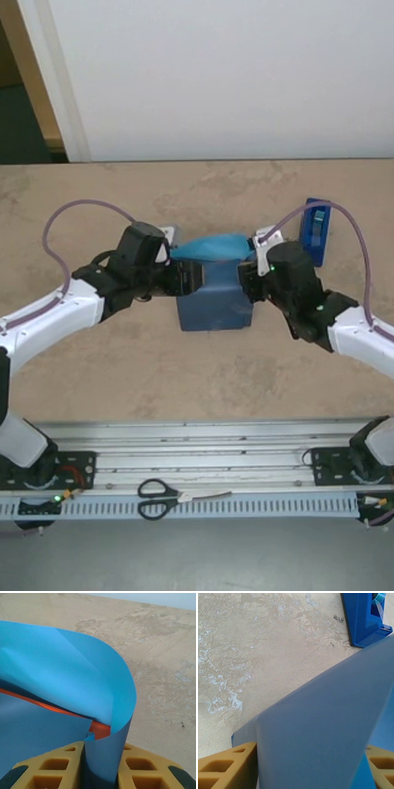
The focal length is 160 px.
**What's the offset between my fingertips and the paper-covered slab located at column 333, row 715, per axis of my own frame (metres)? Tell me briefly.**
About 0.013 m right, 0.034 m up and 0.016 m back.

